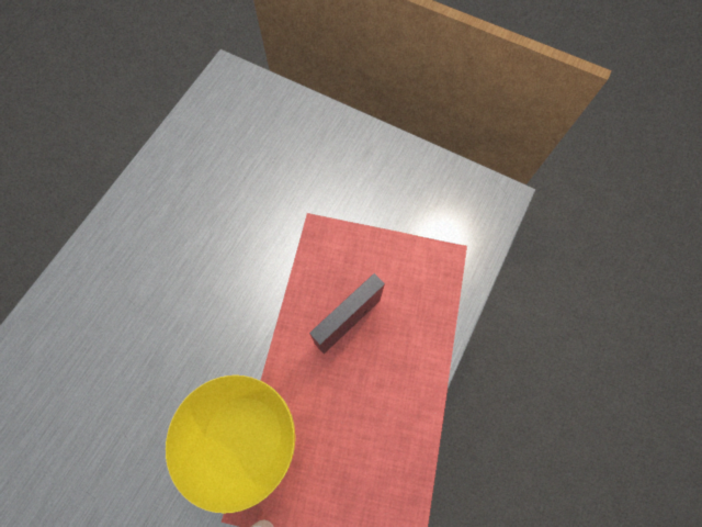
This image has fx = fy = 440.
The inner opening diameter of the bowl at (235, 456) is 16 cm.
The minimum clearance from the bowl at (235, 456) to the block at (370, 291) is 8 cm.
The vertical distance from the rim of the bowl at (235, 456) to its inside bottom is 7 cm.
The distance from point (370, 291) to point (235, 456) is 31 cm.
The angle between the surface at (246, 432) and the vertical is 90 degrees.
